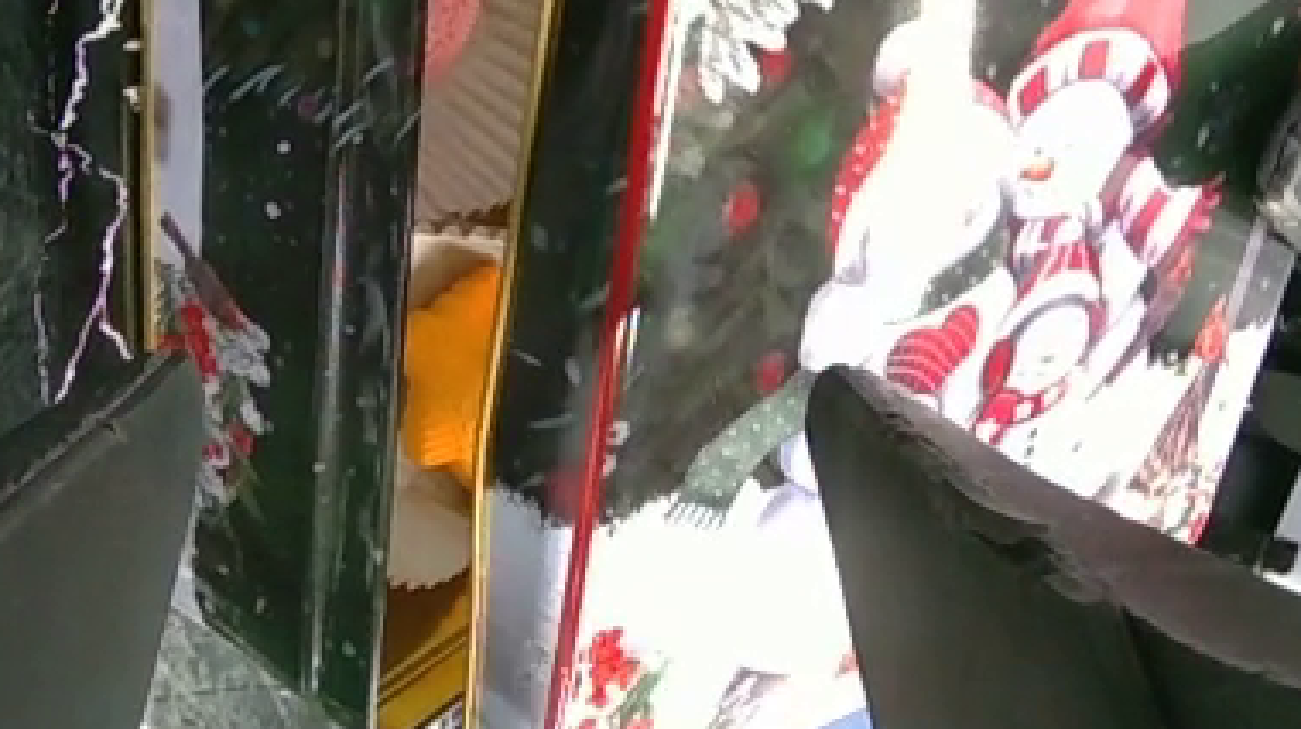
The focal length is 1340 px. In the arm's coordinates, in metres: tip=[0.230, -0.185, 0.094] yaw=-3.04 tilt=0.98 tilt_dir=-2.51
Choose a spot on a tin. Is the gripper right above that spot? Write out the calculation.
Tin: pixel (282, 63)
Where the gripper would land: (44, 184)
Offset right in the image ≈ 0.016 m
Offset up in the image ≈ 0.022 m
Image right, in the arm's axes = (cos(yaw), sin(yaw)) = (cos(-3.04), sin(-3.04)) = (-0.995, -0.101)
Image up, in the arm's axes = (-sin(yaw), cos(yaw)) = (0.101, -0.995)
Move = offset right × image right + offset up × image up = 0.016 × (-0.995, -0.101) + 0.022 × (0.101, -0.995) = (-0.014, -0.024) m
New position = tip + move = (0.230, -0.185) + (-0.014, -0.024) = (0.216, -0.209) m
Distance to move = √((-0.014)² + (-0.024)²) = 0.028 m
Lined up (within 0.02 m)? 0.028 ≥ 0.02, so no
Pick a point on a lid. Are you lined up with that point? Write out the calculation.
Lid: pixel (963, 135)
Where the gripper would land: (44, 184)
Offset right in the image ≈ 0.067 m
Offset up in the image ≈ 0.015 m
Image right, in the arm's axes = (cos(yaw), sin(yaw)) = (cos(-3.04), sin(-3.04)) = (-0.995, -0.101)
Image up, in the arm's axes = (-sin(yaw), cos(yaw)) = (0.101, -0.995)
Move = offset right × image right + offset up × image up = 0.067 × (-0.995, -0.101) + 0.015 × (0.101, -0.995) = (-0.065, -0.022) m
New position = tip + move = (0.230, -0.185) + (-0.065, -0.022) = (0.165, -0.207) m
Distance to move = √((-0.065)² + (-0.022)²) = 0.069 m
Lined up (within 0.02 m)? 0.069 ≥ 0.02, so no
